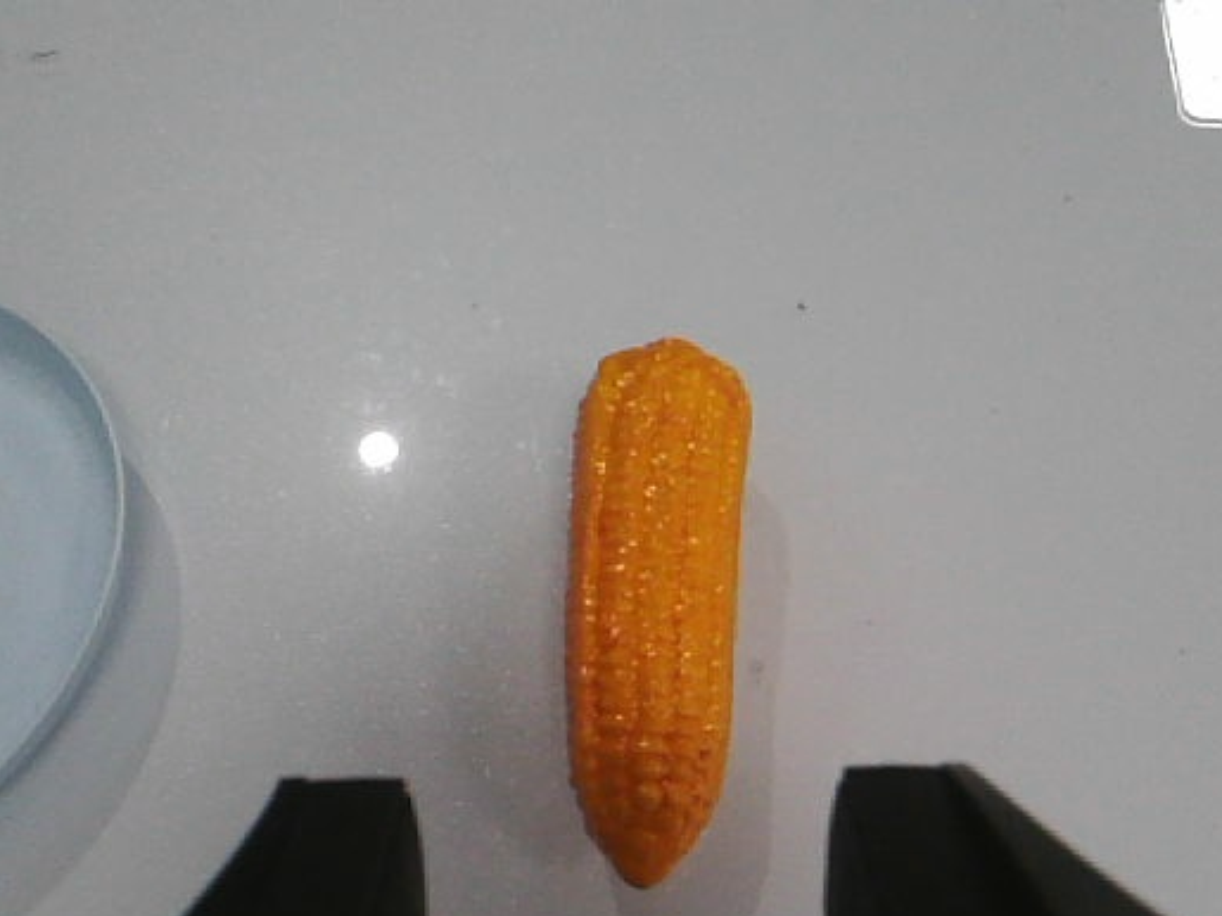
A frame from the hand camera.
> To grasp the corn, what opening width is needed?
3.9 cm
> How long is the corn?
13.3 cm
